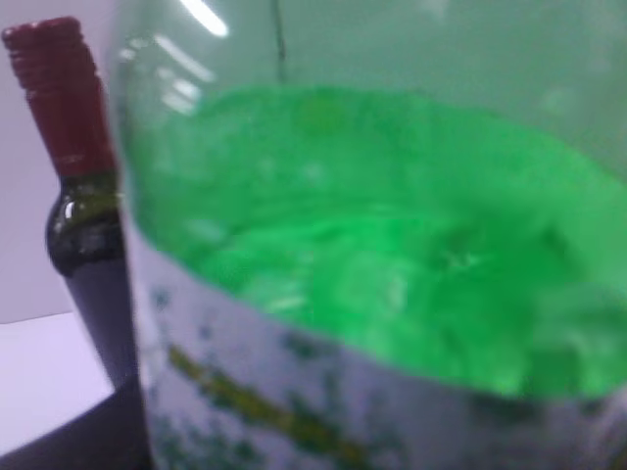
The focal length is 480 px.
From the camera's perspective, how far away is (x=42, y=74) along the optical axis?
0.177m

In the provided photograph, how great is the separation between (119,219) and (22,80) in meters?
0.063

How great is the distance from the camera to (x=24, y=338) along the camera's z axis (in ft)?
1.229

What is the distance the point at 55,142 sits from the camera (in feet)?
0.627

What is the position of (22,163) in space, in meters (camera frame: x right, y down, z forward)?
(-0.221, -0.044, 0.363)

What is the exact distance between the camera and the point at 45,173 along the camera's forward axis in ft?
1.215

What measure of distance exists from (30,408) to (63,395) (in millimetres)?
19

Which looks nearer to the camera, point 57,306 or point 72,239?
point 72,239

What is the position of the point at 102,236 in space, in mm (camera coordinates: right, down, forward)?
(-89, 6, 202)

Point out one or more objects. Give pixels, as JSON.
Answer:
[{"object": "sprite bottle", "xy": [392, 255]}]

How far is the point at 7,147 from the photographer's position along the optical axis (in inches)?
14.06

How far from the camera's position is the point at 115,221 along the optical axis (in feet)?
0.670

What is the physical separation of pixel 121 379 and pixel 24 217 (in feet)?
0.699

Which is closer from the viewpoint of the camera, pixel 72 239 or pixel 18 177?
pixel 72 239

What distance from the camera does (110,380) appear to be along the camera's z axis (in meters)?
0.244

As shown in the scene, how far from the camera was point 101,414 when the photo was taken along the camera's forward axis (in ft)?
0.243

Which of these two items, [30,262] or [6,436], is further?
[30,262]

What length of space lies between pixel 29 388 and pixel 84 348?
0.140 feet
